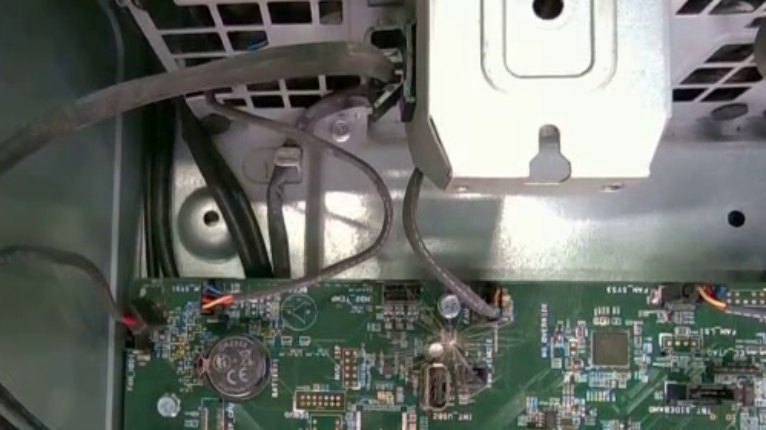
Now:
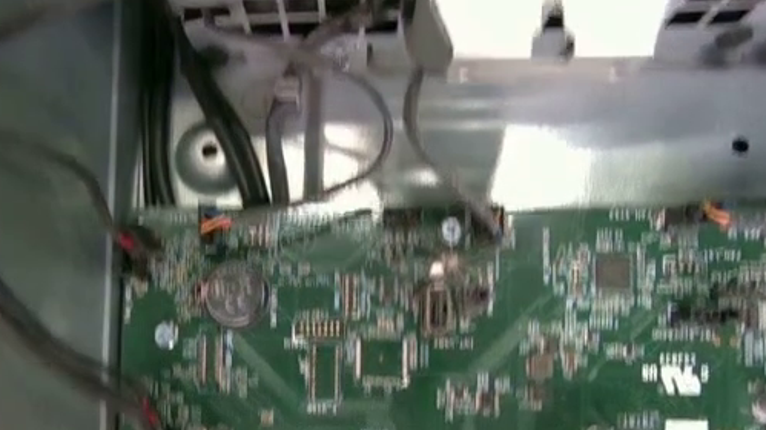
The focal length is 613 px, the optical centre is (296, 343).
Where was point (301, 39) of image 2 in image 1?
[302, 111]
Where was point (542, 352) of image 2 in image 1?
[540, 426]
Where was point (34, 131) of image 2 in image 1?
[39, 225]
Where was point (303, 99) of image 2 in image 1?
[304, 168]
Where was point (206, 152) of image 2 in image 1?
[207, 219]
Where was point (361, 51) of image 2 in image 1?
[362, 120]
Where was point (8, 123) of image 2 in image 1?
[13, 225]
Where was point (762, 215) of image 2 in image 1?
[757, 293]
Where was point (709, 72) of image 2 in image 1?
[706, 146]
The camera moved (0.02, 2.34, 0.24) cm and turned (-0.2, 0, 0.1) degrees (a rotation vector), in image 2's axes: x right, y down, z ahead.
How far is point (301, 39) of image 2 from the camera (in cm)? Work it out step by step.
Same point in image 1: (302, 111)
Lens distortion: small
With the camera's turn undone = (302, 111) rotated by (0.2, 0, -0.1) degrees = (302, 109)
Parallax in y = 109 - 39 = 70 px
Pixels from centre = 109 - 343 = -234 px
Depth = (focal length × move down - pixels from centre × move ahead) / parallax = (613 × 2.34 - (-234) × 0.24) / 70 = (1434.42 - (-56.16)) / 70 = 1490.58 / 70 = 21.3 cm
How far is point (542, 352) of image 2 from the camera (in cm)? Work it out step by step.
Same point in image 1: (540, 426)
Lens distortion: small
With the camera's turn undone = (540, 426) rotated by (0.2, 0, -0.1) degrees = (540, 423)
Parallax in y = 423 - 352 = 71 px
Pixels from centre = 423 - 343 = 80 px
Depth = (focal length × move down - pixels from centre × move ahead) / parallax = (613 × 2.34 - 80 × 0.24) / 71 = (1434.42 - 19.2) / 71 = 1415.22 / 71 = 19.9 cm
